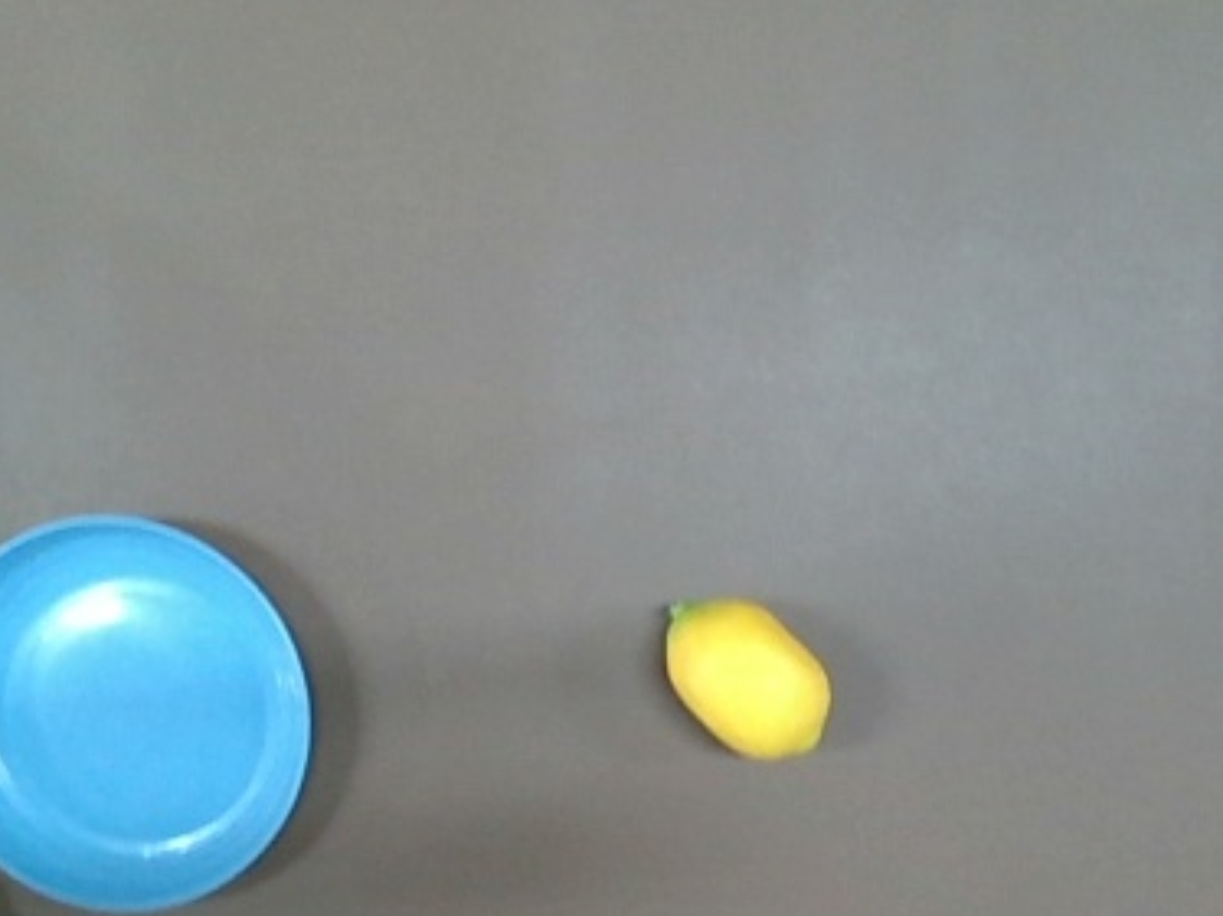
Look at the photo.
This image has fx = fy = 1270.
If a list named the lemon as the compact one and the blue plate at (116,685) as the bulky one, would the list contain an error?

no

One statement says the blue plate at (116,685) is right of the image centre; another says it is left. Which should be accepted, the second or the first?

the second

If an opening were sized for the blue plate at (116,685) but the lemon needed to pass through, would it be too narrow or too wide?

too wide

